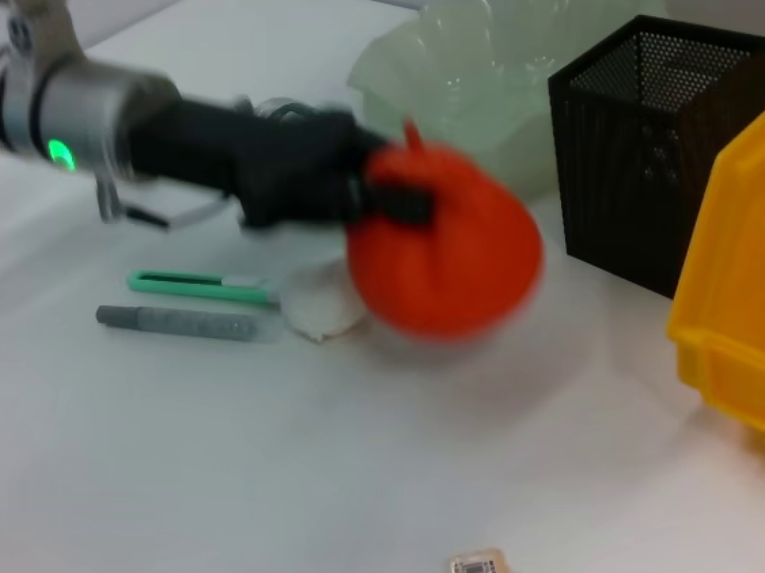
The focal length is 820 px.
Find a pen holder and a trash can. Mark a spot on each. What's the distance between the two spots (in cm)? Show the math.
Pen holder: pixel (643, 154), depth ~ 37.6 cm
Trash can: pixel (726, 289), depth ~ 31.5 cm
Difference in the image plane ~ 6.2 cm
Depth difference = 37.6 - 31.5 = 6.1 cm
Total distance = sqrt(difference in the image plane**2 + depth difference**2) = sqrt(6.2**2 + 6.1**2) = 8.7 cm
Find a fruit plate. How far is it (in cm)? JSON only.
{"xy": [468, 59], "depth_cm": 62.7}
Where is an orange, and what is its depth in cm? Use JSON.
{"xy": [445, 254], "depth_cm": 35.7}
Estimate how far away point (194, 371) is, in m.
0.470
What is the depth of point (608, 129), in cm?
38.3
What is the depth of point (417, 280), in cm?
36.4
